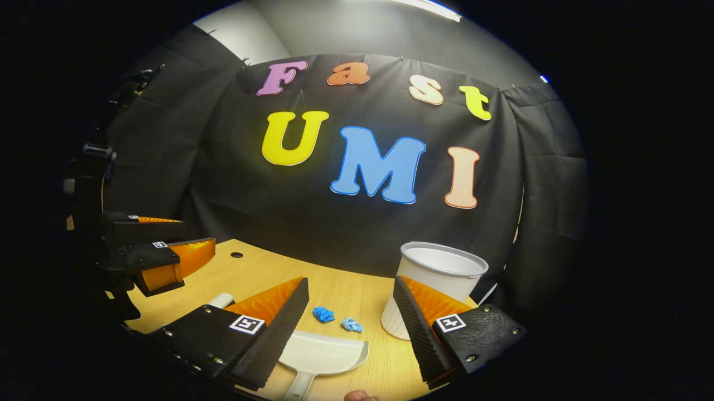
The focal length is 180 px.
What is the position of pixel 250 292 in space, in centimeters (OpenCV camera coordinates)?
(-24.5, 20.4, 35.7)

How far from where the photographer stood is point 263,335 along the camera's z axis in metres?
0.06

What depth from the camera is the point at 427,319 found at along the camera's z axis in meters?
0.08

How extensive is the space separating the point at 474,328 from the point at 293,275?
53.4cm

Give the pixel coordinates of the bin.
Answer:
(440,278)

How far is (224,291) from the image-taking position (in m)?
0.32

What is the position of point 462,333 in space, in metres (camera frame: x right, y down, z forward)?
(0.051, 0.061, 0.056)

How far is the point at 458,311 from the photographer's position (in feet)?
0.27

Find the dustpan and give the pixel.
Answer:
(321, 353)

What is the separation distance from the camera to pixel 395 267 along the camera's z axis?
24.54 inches

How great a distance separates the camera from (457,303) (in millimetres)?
92

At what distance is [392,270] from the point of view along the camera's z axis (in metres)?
0.63

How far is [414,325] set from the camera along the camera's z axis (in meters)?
0.09
